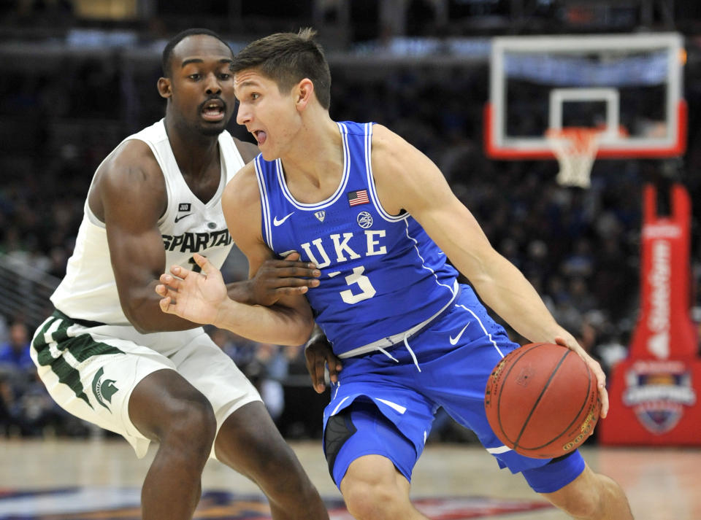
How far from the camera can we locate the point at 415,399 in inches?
276

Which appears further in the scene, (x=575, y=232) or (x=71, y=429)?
(x=575, y=232)

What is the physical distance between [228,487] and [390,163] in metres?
9.11

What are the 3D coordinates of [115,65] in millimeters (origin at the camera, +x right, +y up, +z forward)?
(-4789, 3977, 38781)

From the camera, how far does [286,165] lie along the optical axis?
707cm

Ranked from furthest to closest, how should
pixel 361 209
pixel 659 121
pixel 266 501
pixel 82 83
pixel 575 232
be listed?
pixel 82 83, pixel 575 232, pixel 659 121, pixel 266 501, pixel 361 209

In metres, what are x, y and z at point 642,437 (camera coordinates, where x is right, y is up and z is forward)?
(3.35, -2.05, 21.84)

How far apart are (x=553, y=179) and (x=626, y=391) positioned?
14356mm

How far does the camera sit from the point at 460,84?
39687 mm

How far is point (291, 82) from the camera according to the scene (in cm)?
678

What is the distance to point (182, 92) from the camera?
780 centimetres

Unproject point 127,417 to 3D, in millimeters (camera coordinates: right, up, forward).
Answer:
(-852, -602, 7258)

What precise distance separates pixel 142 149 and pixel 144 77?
32445mm

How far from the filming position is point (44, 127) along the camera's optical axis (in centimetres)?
3828

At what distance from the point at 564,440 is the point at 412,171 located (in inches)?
43.5

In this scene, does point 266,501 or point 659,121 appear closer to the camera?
point 266,501

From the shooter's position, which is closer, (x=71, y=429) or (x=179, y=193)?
(x=179, y=193)

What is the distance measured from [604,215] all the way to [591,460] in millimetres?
14198

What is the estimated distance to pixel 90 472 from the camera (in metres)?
17.3

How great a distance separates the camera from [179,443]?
689 centimetres

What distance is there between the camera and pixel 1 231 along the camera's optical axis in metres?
33.3

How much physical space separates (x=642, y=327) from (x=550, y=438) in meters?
16.0

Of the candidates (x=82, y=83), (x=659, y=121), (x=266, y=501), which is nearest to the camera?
(x=266, y=501)
